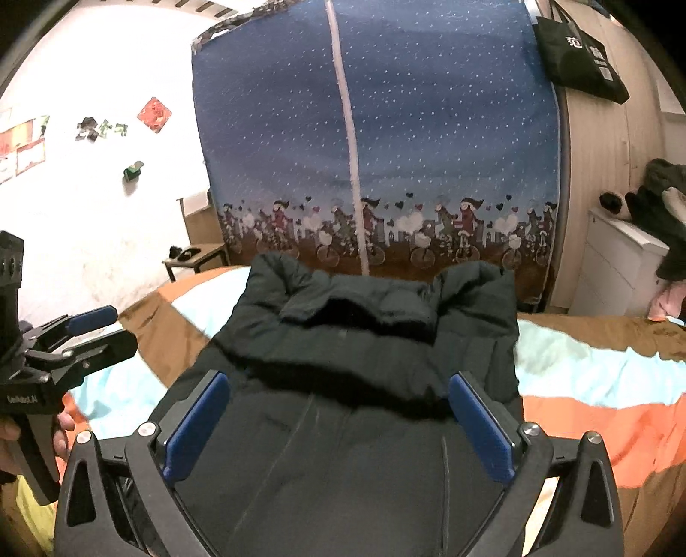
From this vantage point, how far off is point (555, 207)? Round it.

Around 0.71 meters

Is point (494, 372) less than 0.1 meters from the camera? (Y/N)

N

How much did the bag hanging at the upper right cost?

I can't tell what the bag cost from this photo.

What's the z-distance of point (145, 136) from the camera? Round it.

Around 1.55 meters

camera to the red square paper at pixel (154, 115) longer than camera to point (509, 368)? (Y/N)

Y

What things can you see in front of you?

I can see a dark padded jacket on a multicoloured bed cover, a printed curtain, a hanging black bag, a small stool, a white cabinet with clothes on it, wall decorations, and a hand holding another gripper at the left.

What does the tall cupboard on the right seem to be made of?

Wood or a wood-look board.

